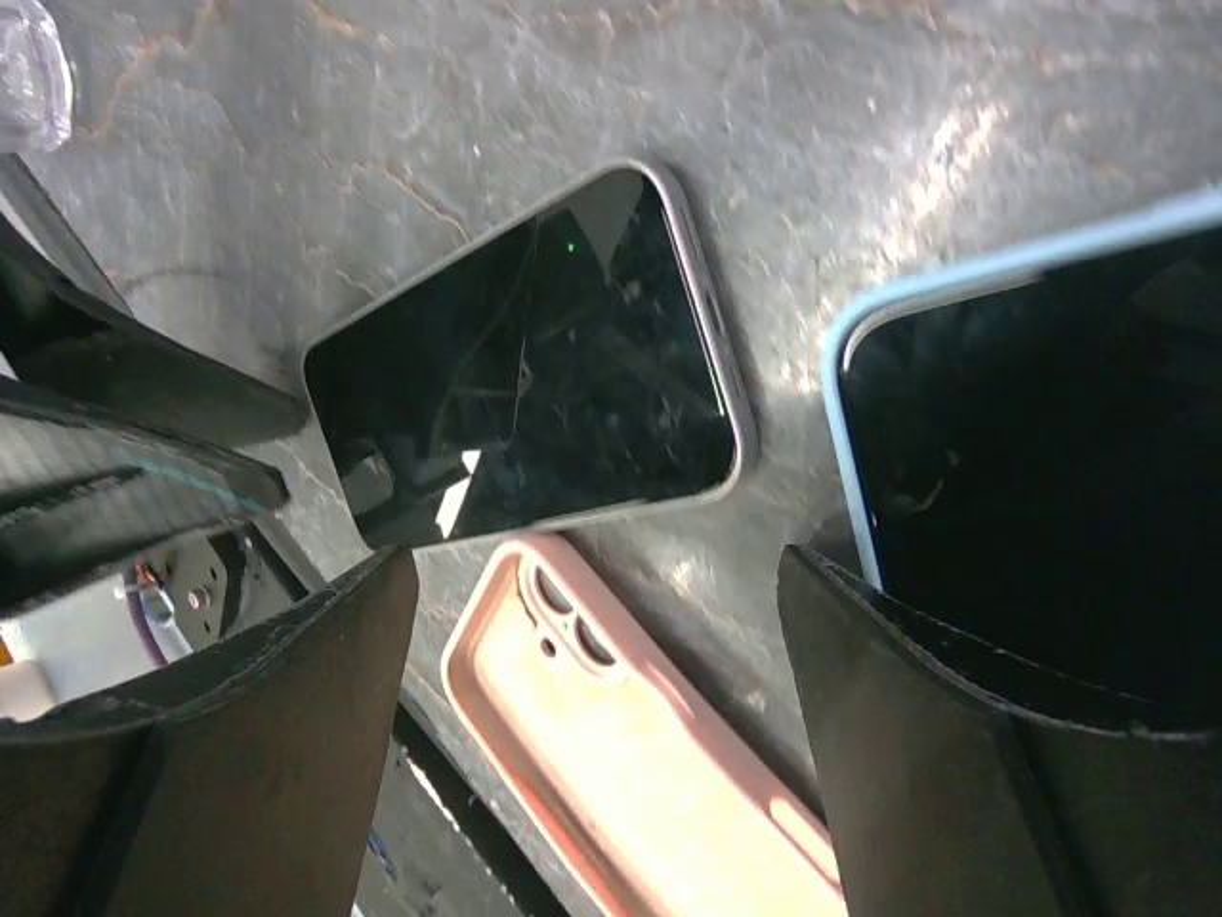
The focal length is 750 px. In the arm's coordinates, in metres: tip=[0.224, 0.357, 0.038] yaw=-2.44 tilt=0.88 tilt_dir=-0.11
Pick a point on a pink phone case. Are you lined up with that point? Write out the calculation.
Pink phone case: at (669, 820)
Spot straight below the gripper: (676, 526)
Error right in the image ≈ 0.000 m
Error up in the image ≈ -0.080 m
Image right, in the arm's axes = (cos(yaw), sin(yaw)) = (cos(-2.44), sin(-2.44)) = (-0.764, -0.645)
Image up, in the arm's axes = (-sin(yaw), cos(yaw)) = (0.645, -0.764)
Move = error right × image right + error up × image up = 0.000 × (-0.764, -0.645) + (-0.080) × (0.645, -0.764) = (-0.052, 0.061) m
New position = tip + move = (0.224, 0.357) + (-0.052, 0.061) = (0.172, 0.418) m
Distance to move = √((-0.052)² + 0.061²) = 0.080 m
Lined up (within 0.02 m)? 0.080 ≥ 0.02, so no
